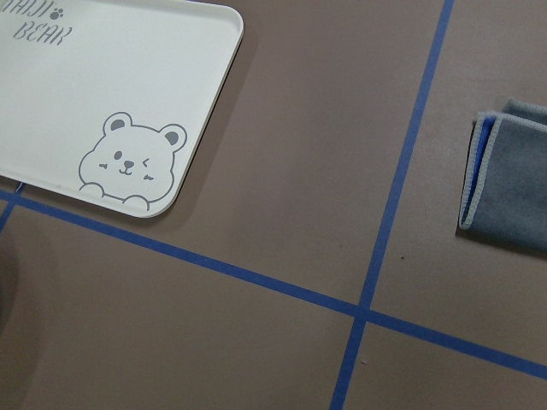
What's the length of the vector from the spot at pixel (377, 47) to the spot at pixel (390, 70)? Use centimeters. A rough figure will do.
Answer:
It comes to 3 cm.
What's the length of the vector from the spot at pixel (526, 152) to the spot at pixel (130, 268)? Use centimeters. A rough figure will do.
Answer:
It comes to 38 cm.
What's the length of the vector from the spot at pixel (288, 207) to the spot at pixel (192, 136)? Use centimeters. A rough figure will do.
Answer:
It comes to 13 cm.
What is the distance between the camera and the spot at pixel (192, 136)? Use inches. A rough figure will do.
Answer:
Around 17 in.
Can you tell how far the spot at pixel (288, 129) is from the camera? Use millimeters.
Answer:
Its depth is about 409 mm.
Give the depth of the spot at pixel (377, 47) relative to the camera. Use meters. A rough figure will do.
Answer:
It's 0.42 m away.
